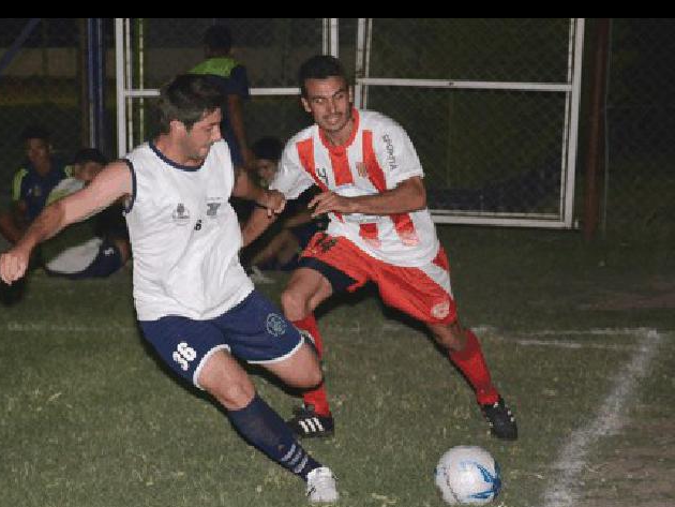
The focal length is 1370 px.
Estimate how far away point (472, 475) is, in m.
6.01
